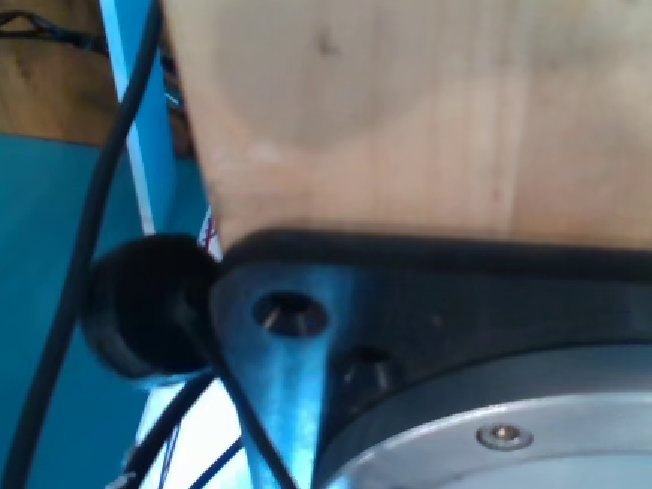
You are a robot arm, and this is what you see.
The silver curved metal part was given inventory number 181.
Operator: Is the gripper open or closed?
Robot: No gripper can be seen
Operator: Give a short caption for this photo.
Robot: Metal mounting plate beside a wooden surface
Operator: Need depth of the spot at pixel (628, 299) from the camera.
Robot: 12.9 cm
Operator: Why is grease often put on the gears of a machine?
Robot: Grease reduces friction and wear between the gear teeth.
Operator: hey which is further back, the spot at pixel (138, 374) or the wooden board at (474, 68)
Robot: The spot at pixel (138, 374)
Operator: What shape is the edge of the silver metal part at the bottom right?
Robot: Curved, like part of a circle
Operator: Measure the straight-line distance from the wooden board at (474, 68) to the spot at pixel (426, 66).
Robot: 0.6 cm
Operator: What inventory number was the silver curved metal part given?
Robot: The silver curved metal part was given inventory number 181.
